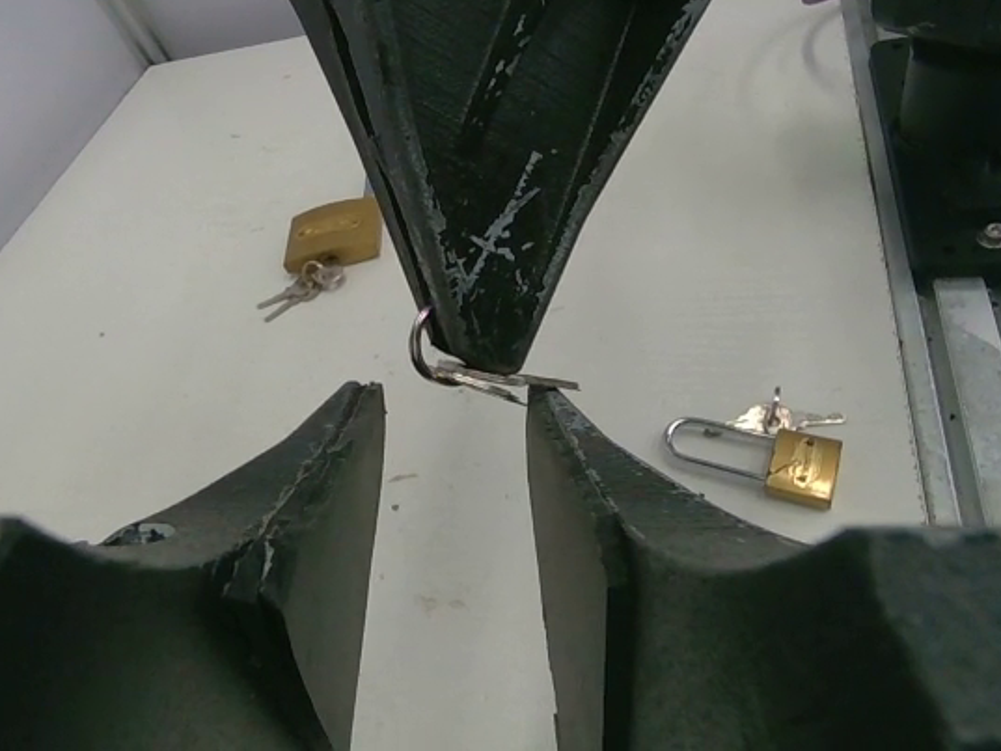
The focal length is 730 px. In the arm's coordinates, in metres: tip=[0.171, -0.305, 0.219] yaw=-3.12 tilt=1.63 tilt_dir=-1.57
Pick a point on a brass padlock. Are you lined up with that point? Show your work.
Brass padlock: at (806, 461)
Where the gripper would land if lowered vertically: (609, 689)
Gap right in the image: about 0.097 m
Gap up in the image: about 0.078 m
Image right, in the arm's axes = (cos(yaw), sin(yaw)) = (cos(-3.12), sin(-3.12)) = (-1.000, -0.022)
Image up, in the arm's axes = (-sin(yaw), cos(yaw)) = (0.022, -1.000)
Move = gap right * image right + gap up * image up = 0.097 * (-1.000, -0.022) + 0.078 * (0.022, -1.000) = (-0.095, -0.080) m
New position = tip + move = (0.171, -0.305) + (-0.095, -0.080) = (0.076, -0.385) m
Length of the move = sqrt((-0.095)^2 + (-0.080)^2) = 0.124 m
Lined up (within 0.02 m)? 0.124 >= 0.02, so no
